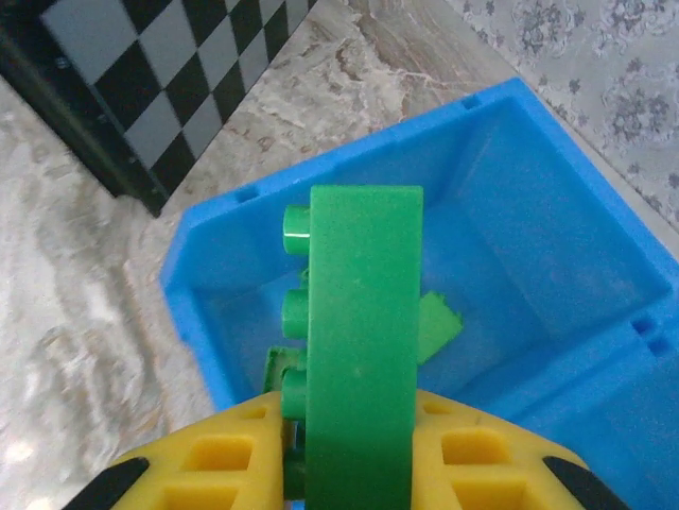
Tell me which of the tray wall at pixel <191, 308> and the upright green lego at pixel <361, 351> is more distant from the lens. Tell me briefly.
Farther: the tray wall

checking depth order, pixel <483, 300> or pixel <132, 135> nearer the camera? Tell me briefly.
Pixel <132, 135> sits closer.

Judging by depth only, is pixel <441, 445> nearer to the viewer than pixel <92, 112>? Yes or no?
Yes

What's the straight distance from the tray wall at pixel <191, 308> over to pixel <483, 300>? Tell me briefly.
Approximately 201mm.

In this picture, how far from the camera is pixel <364, 40>? Tell me briefly.
Close to 402mm.

Report the depth value at pixel <397, 464>. Tell me briefly.
Close to 70mm.

